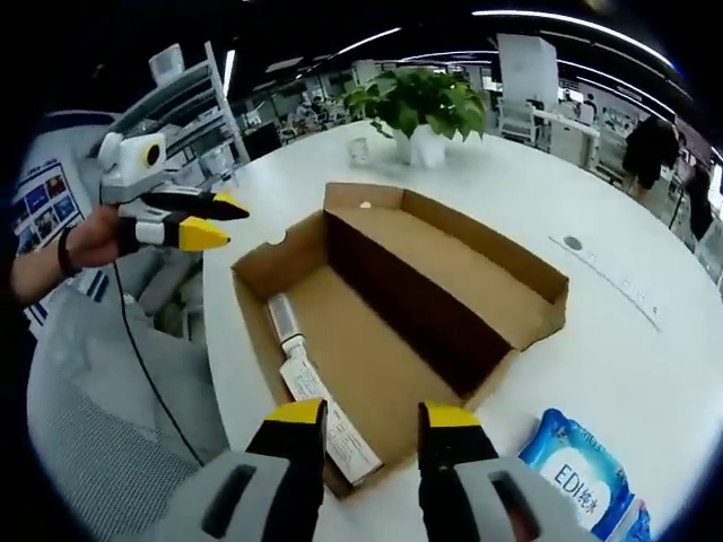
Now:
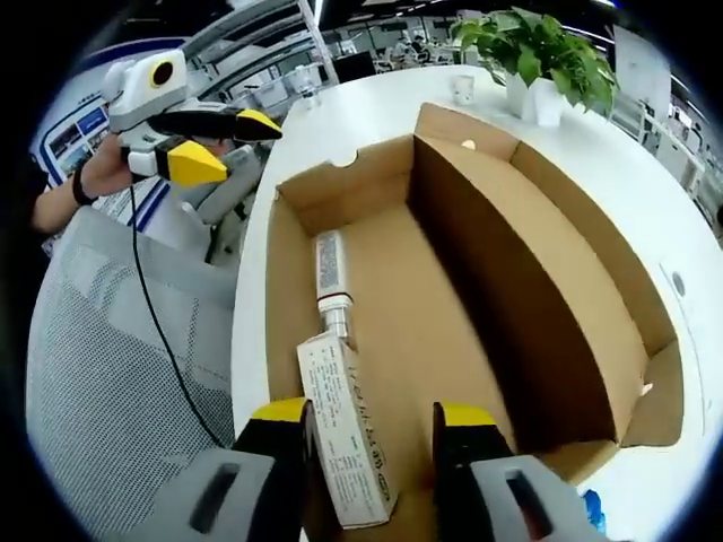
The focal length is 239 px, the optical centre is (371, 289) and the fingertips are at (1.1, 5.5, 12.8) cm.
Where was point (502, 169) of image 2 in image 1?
[395, 217]
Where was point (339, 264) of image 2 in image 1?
[290, 315]
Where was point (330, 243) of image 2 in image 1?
[280, 302]
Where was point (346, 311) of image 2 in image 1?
[304, 346]
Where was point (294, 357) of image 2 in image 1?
[275, 379]
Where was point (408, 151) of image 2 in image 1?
[322, 224]
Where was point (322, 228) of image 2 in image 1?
[271, 293]
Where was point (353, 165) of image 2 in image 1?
[284, 242]
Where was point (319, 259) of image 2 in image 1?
[274, 315]
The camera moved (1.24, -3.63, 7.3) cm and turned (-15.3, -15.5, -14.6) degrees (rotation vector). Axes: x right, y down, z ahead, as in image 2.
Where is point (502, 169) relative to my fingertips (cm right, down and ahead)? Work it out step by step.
Same point in image 1: (395, 217)
Lens distortion: too large to triangulate
Depth ≈ 20.5 cm
Right of the camera ≈ 14.0 cm
Down from the camera ≈ -12.9 cm
From the fingertips = (right, down, depth) - fingertips = (14.0, -12.9, 20.5) - (1.1, 5.5, 12.8) = (12.9, -18.4, 7.7) cm
Would closing now pinch that exact spot? no
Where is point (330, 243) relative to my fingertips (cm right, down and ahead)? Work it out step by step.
Same point in image 1: (280, 302)
Lens distortion: too large to triangulate
Depth ≈ 22.9 cm
Right of the camera ≈ -4.1 cm
Down from the camera ≈ -4.6 cm
From the fingertips = (right, down, depth) - fingertips = (-4.1, -4.6, 22.9) - (1.1, 5.5, 12.8) = (-5.2, -10.1, 10.1) cm
Would closing now pinch that exact spot? no
